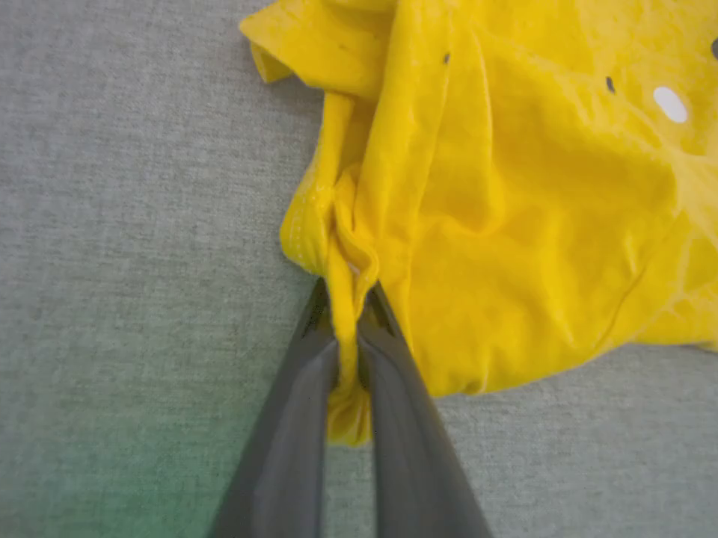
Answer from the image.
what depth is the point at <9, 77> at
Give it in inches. 4.2 in.
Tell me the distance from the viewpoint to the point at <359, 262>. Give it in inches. 4.1 in.
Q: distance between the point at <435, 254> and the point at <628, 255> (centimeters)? 6.4 cm.
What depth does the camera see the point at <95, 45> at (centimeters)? 11.4 cm.
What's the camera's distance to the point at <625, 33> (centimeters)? 17.0 cm.
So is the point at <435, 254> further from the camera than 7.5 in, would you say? No.
